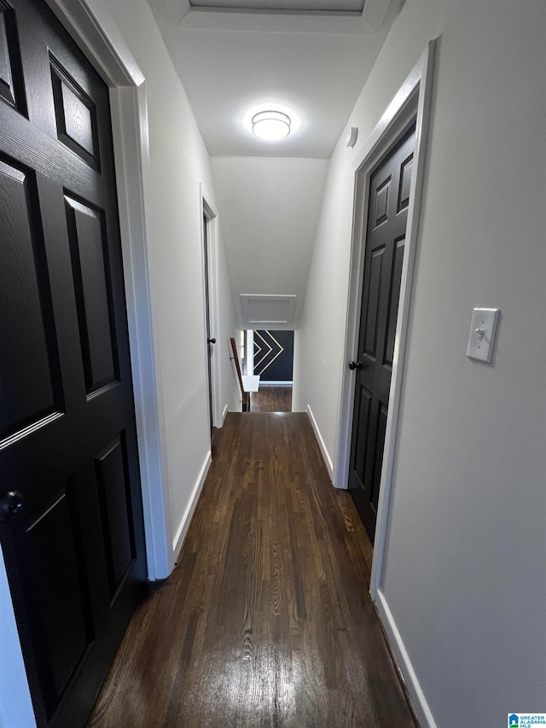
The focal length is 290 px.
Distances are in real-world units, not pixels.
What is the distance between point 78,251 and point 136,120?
1.88 ft

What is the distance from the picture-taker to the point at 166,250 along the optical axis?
137 cm

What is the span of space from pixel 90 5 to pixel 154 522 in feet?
5.74

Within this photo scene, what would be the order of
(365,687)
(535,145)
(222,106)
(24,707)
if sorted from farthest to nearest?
(222,106) → (365,687) → (24,707) → (535,145)

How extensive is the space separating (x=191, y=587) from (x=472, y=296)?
1.64m

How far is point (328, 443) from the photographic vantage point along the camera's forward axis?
234 cm

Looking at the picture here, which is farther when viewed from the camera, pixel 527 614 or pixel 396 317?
pixel 396 317

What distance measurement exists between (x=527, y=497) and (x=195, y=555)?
1.51 metres

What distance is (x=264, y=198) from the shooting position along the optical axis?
2771mm

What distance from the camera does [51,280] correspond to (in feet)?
2.44

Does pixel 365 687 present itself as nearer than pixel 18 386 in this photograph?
No

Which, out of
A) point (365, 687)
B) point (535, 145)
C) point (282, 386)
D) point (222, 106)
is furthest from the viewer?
point (282, 386)

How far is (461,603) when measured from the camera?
30.1 inches

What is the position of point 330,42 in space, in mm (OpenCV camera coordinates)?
(259, -1444, 1301)

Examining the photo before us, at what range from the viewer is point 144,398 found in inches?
47.6

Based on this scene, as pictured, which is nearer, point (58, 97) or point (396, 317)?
point (58, 97)

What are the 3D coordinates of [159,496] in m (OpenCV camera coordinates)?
(-0.50, 0.59, 1.29)

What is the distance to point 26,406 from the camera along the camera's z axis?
2.24 feet

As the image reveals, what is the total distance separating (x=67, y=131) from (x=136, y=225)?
0.32 meters

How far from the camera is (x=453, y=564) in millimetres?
800

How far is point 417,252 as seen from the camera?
102 centimetres

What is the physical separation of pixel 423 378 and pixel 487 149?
2.07 ft

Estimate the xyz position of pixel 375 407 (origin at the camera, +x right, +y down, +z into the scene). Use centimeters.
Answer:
(55, 23, 155)
